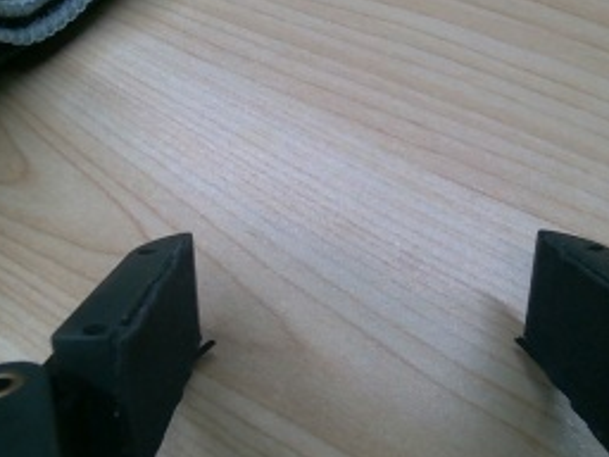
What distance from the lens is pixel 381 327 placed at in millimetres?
111

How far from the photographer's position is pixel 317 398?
104 mm

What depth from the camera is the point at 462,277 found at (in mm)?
116

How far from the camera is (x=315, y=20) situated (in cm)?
15.8

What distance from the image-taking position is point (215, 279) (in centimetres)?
11.8

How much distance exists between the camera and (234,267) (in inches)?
4.68

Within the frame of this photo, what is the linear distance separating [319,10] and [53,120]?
84 mm

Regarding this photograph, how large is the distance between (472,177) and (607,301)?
0.06m

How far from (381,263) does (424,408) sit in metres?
0.03

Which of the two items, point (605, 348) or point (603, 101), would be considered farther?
point (603, 101)

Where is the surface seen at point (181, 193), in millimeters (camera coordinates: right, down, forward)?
(-30, -8, 129)

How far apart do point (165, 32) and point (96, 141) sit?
1.71 inches

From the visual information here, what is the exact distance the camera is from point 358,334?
0.11 meters

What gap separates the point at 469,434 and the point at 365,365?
2.4 cm

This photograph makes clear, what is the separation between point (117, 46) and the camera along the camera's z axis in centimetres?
15.4

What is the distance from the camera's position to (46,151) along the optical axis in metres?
0.14

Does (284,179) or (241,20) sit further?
(241,20)

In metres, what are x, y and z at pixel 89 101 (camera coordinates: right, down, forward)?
(-0.059, -0.035, 0.144)

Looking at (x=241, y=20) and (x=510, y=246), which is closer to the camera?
(x=510, y=246)

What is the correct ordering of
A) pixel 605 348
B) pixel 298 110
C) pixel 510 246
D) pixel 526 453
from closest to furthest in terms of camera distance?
1. pixel 605 348
2. pixel 526 453
3. pixel 510 246
4. pixel 298 110

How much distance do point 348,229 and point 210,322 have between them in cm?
3.8

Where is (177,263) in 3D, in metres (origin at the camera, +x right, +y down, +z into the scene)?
(-0.020, 0.005, 0.083)

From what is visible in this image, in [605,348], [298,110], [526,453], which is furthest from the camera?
[298,110]
